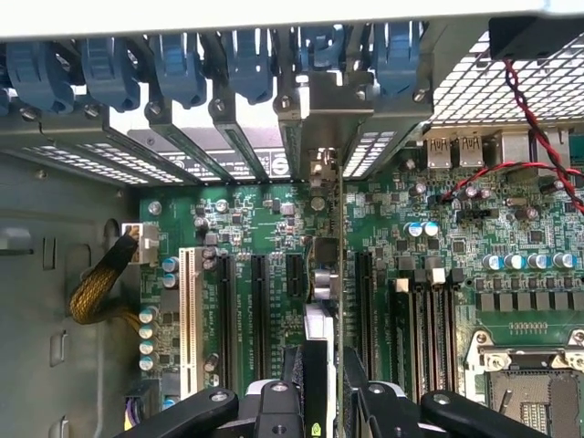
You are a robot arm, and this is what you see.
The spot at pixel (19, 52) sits 96 mm from the camera.
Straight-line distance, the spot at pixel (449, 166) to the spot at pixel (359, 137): 99 mm.
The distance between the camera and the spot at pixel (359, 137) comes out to 127 mm.
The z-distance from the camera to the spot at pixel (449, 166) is 202 mm.
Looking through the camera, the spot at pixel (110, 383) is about 196 mm away.
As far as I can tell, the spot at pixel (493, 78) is 130 mm from the camera.
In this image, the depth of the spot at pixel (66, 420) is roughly 161 mm.
